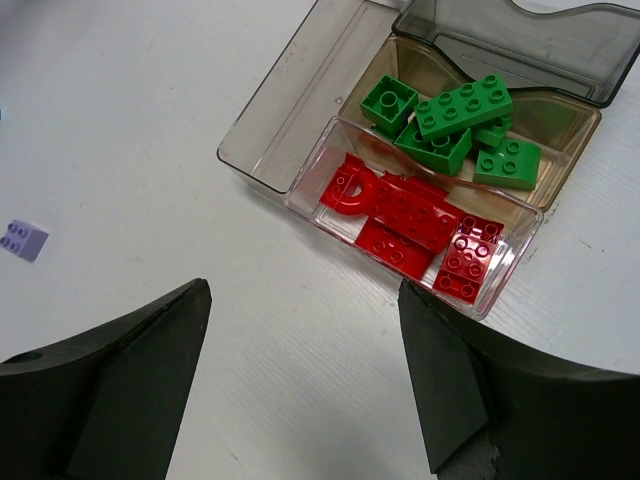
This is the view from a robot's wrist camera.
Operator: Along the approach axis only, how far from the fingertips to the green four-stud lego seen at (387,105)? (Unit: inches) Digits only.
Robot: 7.5
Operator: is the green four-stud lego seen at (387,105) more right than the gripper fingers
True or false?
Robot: true
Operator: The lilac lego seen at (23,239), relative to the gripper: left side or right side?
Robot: left
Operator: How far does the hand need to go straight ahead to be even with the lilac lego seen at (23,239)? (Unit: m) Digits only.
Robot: 0.175
